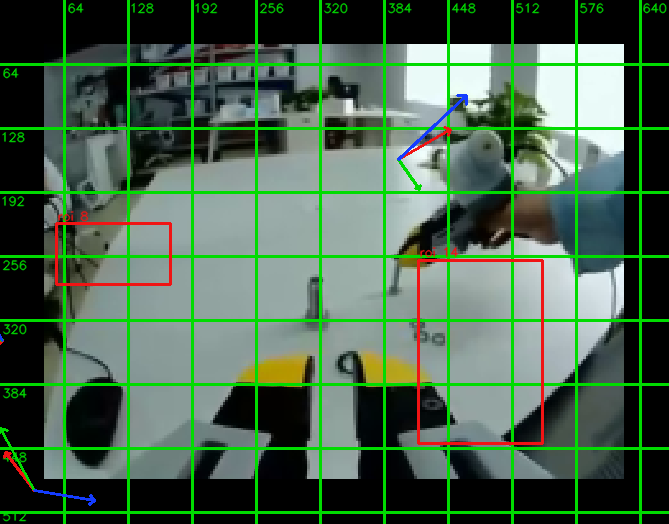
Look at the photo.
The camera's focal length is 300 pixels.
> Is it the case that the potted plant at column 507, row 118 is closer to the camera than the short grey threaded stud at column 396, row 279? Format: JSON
{"answer": false}
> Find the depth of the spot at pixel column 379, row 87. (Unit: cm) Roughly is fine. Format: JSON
{"answer_cm": 459}
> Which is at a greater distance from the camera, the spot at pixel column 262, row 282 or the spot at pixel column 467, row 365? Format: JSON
{"answer": "spot at pixel column 262, row 282"}
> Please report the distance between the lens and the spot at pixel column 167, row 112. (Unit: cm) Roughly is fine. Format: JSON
{"answer_cm": 406}
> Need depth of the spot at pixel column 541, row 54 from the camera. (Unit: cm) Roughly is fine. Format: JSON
{"answer_cm": 167}
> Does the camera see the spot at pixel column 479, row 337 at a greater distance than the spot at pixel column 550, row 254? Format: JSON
{"answer": false}
